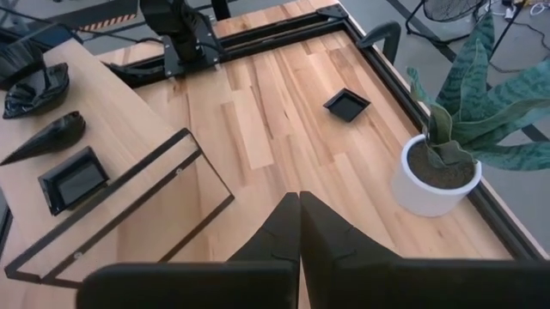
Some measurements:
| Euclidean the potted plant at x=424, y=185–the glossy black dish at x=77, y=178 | 16 in |
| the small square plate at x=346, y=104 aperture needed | 2 in |
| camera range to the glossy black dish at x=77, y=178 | 12 in |
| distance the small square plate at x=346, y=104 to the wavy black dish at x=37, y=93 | 19 in |
